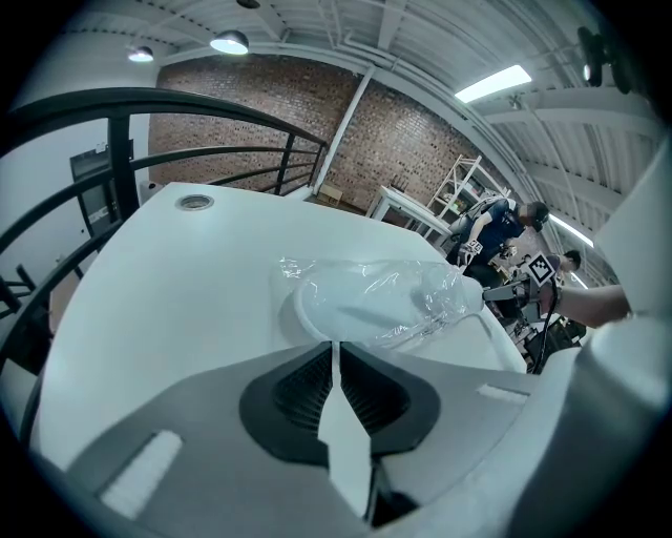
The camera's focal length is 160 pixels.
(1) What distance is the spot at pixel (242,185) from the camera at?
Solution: Maybe 289 cm.
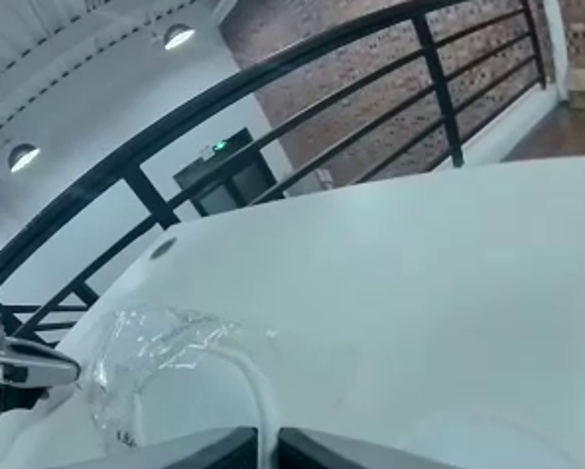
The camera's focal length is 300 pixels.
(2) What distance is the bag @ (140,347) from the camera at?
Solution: Maybe 30 cm.
